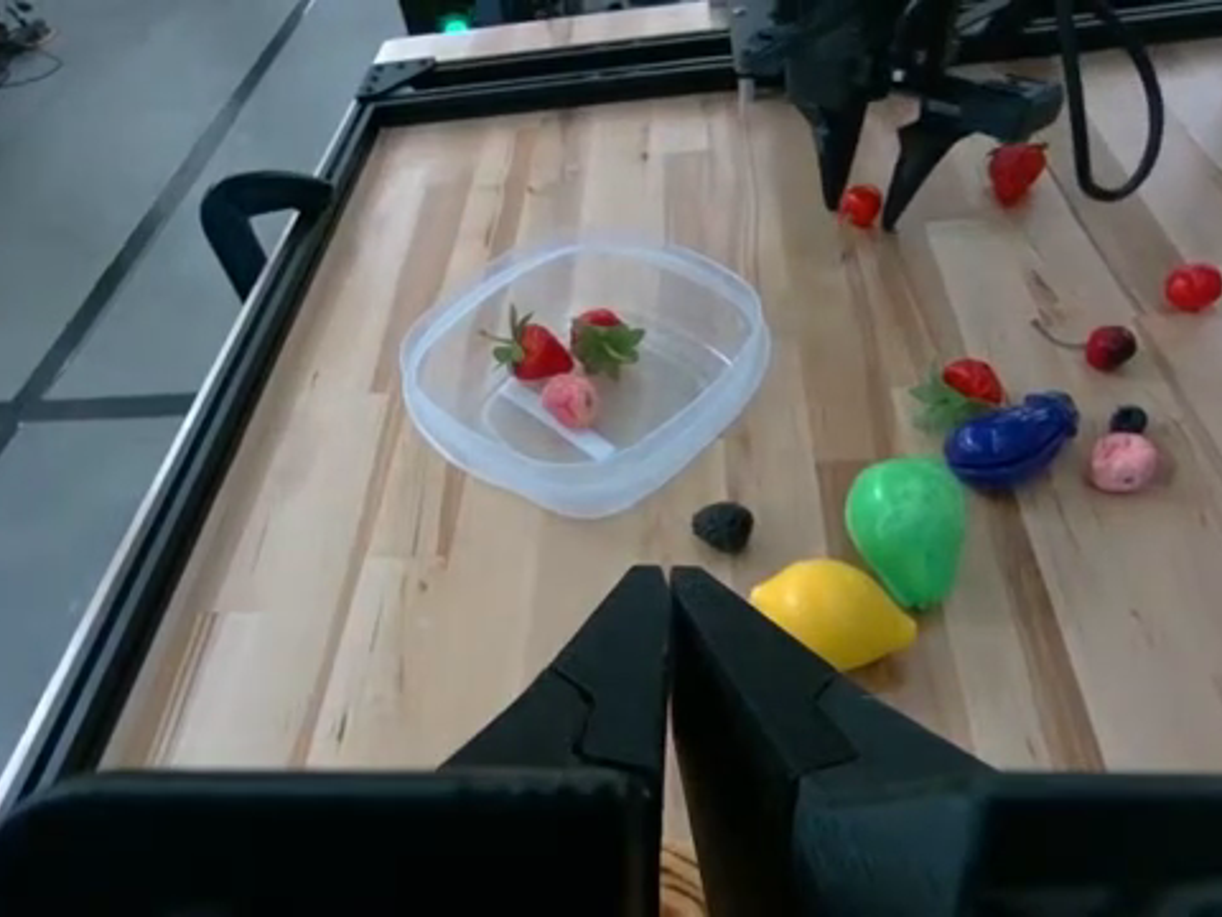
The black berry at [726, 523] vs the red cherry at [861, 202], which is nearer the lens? The black berry
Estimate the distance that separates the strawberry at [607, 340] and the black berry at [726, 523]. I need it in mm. 149 mm
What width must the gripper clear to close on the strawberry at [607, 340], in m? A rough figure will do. 0.04 m
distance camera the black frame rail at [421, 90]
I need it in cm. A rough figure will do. 75 cm
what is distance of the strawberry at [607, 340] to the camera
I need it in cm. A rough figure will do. 48 cm
